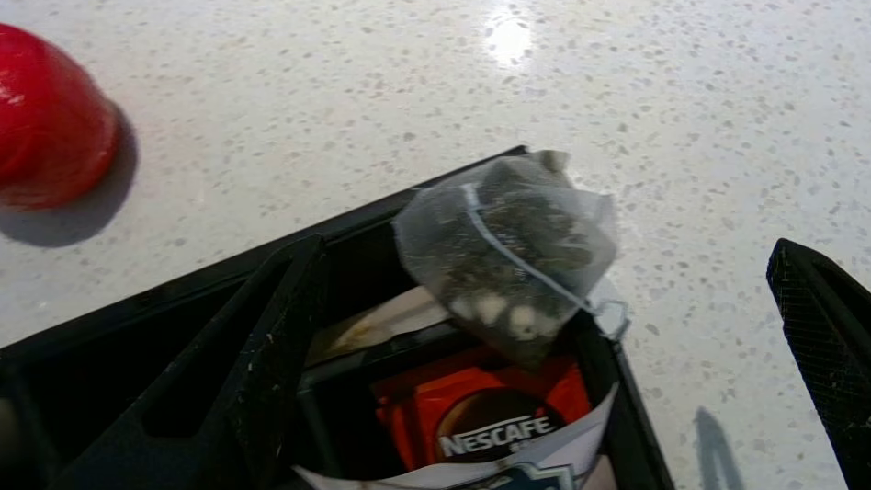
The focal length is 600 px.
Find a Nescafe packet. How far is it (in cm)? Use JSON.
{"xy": [465, 408], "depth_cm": 17.0}
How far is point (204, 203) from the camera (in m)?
0.277
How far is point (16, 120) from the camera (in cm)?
23.0
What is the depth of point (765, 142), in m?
0.254
